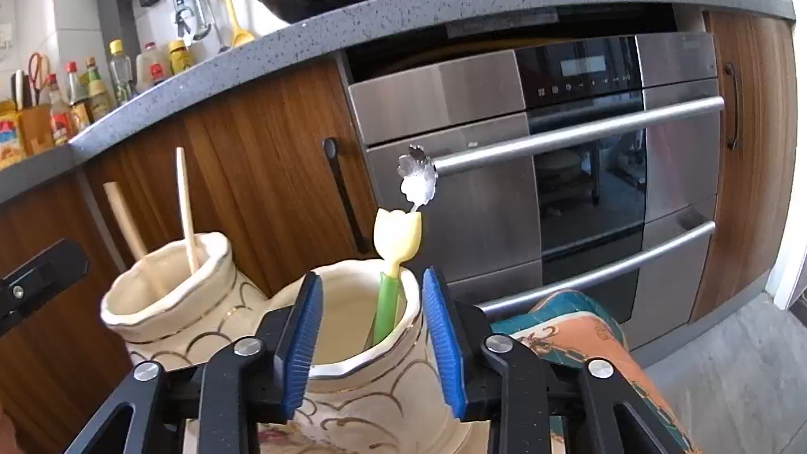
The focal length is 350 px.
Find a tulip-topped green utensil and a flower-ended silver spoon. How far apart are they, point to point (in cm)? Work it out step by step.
Tulip-topped green utensil: pixel (395, 268), depth ≈ 16.4 cm
Flower-ended silver spoon: pixel (418, 175), depth ≈ 16.2 cm
Gap across the image ≈ 4.6 cm
Depth gap = 16.4 − 16.2 = 0.2 cm
Total distance = √(gap across the image² + depth gap²) = √(4.6² + 0.2²) = 4.6 cm
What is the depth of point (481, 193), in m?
0.42
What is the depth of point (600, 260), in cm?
45.6
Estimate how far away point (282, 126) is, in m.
0.40
